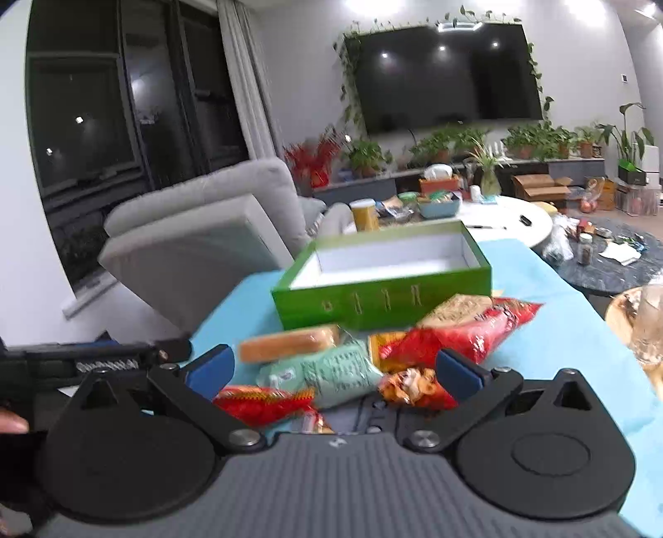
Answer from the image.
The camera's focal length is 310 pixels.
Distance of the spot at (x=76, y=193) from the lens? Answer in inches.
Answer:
About 35.6 inches.
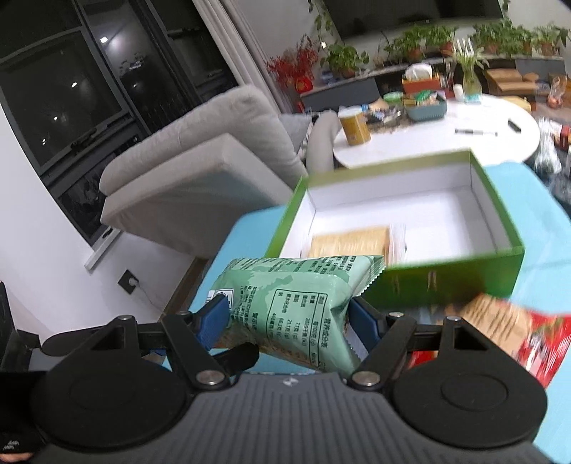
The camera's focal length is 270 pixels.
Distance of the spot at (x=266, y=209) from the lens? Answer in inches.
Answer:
About 23.4 inches.
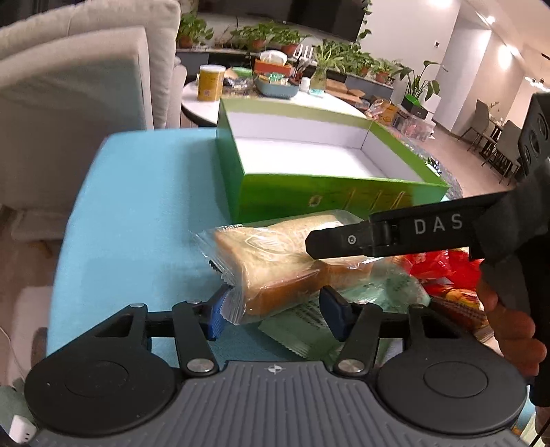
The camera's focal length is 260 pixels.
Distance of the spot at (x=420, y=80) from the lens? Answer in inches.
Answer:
About 94.0 inches.
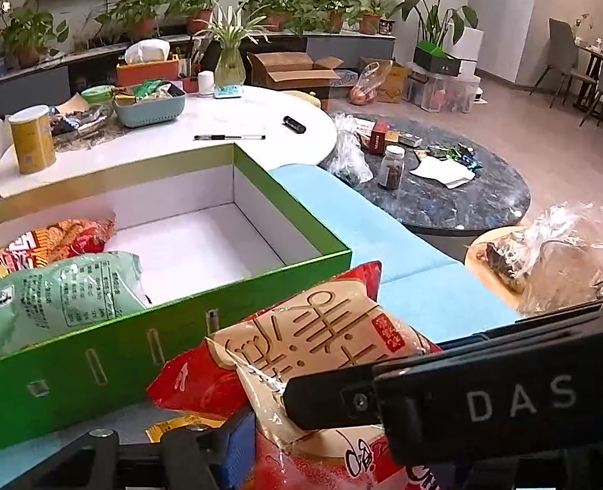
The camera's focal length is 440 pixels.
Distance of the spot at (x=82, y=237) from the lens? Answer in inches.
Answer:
About 12.1 inches.
